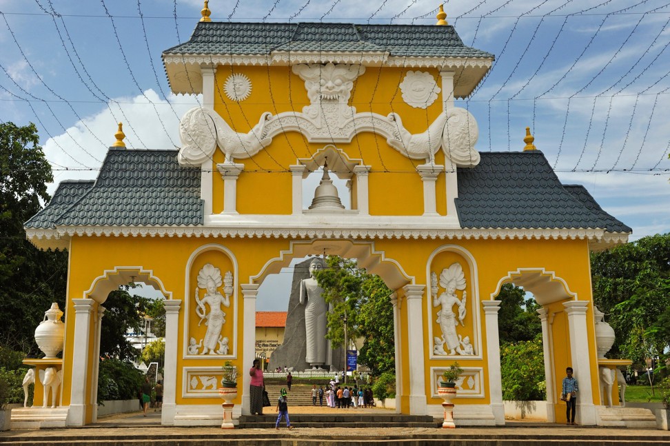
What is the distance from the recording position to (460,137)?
53.5 feet

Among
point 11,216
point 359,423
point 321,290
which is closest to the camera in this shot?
point 359,423

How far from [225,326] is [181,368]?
1.25 meters

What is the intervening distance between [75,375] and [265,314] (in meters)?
51.5

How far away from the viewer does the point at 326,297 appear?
3294 cm

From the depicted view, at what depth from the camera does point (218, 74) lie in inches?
640

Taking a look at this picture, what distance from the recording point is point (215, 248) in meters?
15.5

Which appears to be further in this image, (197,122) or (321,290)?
(321,290)

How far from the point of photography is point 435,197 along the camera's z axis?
1617 cm

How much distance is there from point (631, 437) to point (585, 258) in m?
4.47

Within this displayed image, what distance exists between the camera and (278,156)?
16.1 meters

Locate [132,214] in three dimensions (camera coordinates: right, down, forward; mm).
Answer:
(-4340, -192, 15258)

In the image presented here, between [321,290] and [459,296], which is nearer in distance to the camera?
[459,296]

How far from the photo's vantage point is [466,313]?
51.9ft

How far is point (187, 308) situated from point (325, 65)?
20.6 ft

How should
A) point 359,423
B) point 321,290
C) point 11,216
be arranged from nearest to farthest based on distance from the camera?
1. point 359,423
2. point 11,216
3. point 321,290

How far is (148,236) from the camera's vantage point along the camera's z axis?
50.3 ft

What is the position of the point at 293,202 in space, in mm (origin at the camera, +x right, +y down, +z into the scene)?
(-923, -457, 15789)

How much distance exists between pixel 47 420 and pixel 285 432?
493 cm

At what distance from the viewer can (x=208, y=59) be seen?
15.9 meters

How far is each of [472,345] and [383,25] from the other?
787 cm

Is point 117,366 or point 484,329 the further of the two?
point 117,366

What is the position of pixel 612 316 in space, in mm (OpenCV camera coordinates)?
(11310, 3793, 29094)
